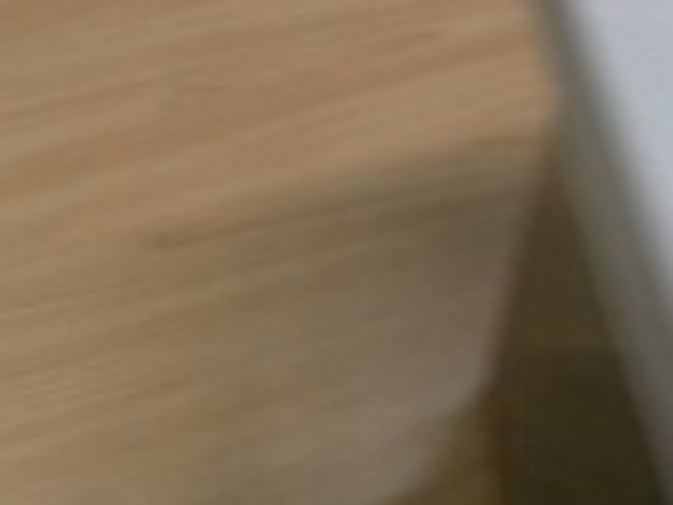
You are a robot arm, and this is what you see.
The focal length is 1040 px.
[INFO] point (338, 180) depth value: 33 centimetres
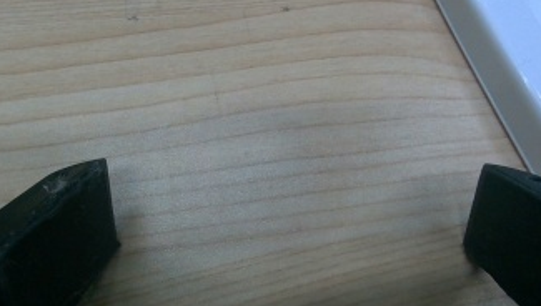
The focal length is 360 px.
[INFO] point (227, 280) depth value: 9 centimetres
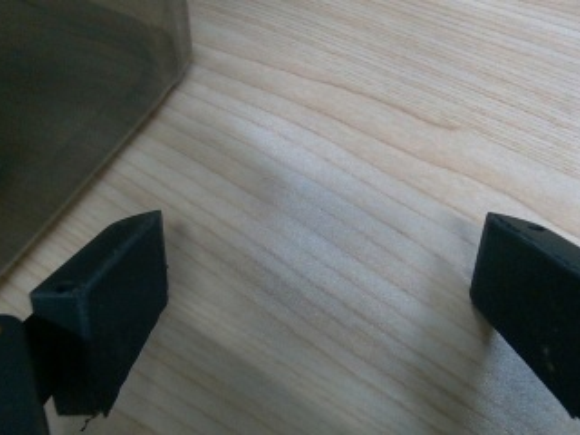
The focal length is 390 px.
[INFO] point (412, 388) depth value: 9 centimetres
